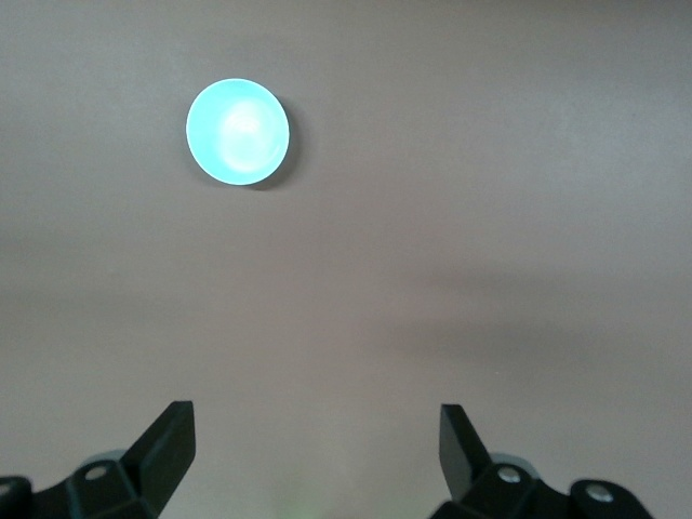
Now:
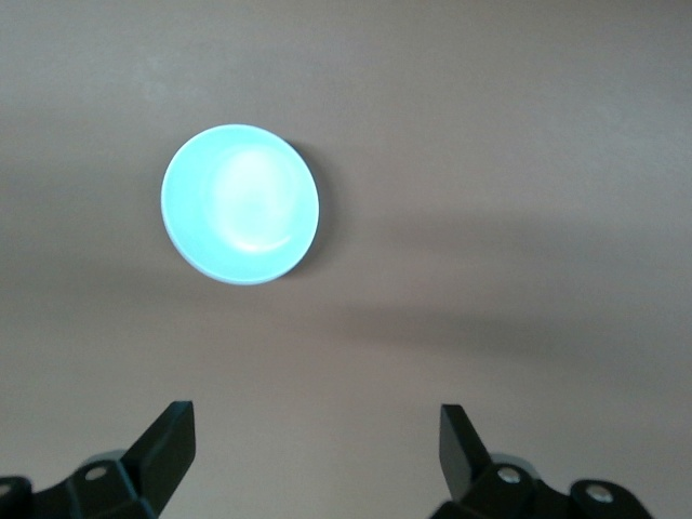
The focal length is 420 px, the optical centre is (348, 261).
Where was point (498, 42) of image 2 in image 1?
[399, 28]
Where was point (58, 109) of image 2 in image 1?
[112, 74]
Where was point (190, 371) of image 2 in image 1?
[200, 260]
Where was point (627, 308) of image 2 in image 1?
[497, 203]
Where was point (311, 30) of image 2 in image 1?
[281, 22]
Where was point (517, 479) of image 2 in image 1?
on the gripper
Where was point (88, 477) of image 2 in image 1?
on the gripper
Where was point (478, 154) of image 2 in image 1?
[391, 100]
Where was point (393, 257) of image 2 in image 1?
[339, 172]
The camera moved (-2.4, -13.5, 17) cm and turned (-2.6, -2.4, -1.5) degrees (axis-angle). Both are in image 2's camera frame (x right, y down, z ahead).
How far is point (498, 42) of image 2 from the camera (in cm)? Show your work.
In image 1: (399, 28)
Lens distortion: small
With the camera's turn undone = (399, 28) rotated by (2.6, 2.4, 1.5) degrees = (425, 3)
Disparity in x = 425 - 498 = -73 px
Pixels from centre = 425 - 348 = 77 px
Depth = (focal length · move right - pixels from centre · move ahead) / disparity = (420 · (-2.4) - 77 · 17) / (-73) = (-1008 - 1309) / (-73) = -2317 / (-73) = 31.7 cm
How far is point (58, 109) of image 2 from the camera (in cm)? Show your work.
In image 1: (112, 74)
Lens distortion: small
With the camera's turn undone = (112, 74) rotated by (2.6, 2.4, 1.5) degrees = (135, 49)
Disparity in x = 135 - 58 = 77 px
Pixels from centre = 135 - 348 = -213 px
Depth = (focal length · move right - pixels from centre · move ahead) / disparity = (420 · (-2.4) - (-213) · 17) / 77 = (-1008 - (-3621)) / 77 = 2613 / 77 = 33.9 cm
